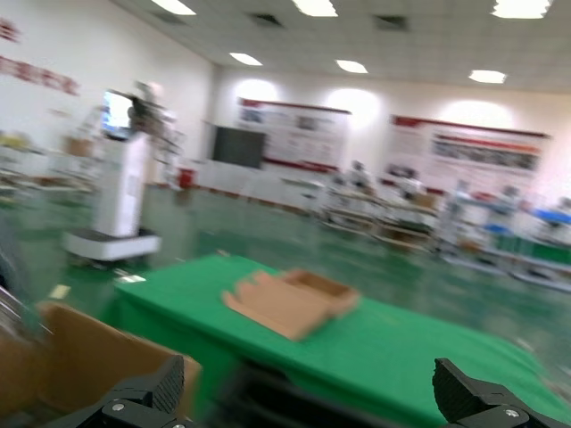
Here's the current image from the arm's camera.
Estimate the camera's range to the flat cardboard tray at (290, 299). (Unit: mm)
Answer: 1077 mm
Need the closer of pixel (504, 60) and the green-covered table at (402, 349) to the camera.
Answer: the green-covered table at (402, 349)
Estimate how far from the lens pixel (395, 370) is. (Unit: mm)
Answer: 839 mm
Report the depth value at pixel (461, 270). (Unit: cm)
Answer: 533.4 cm
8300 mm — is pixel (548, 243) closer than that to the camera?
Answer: yes
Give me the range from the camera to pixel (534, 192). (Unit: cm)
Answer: 588.8 cm
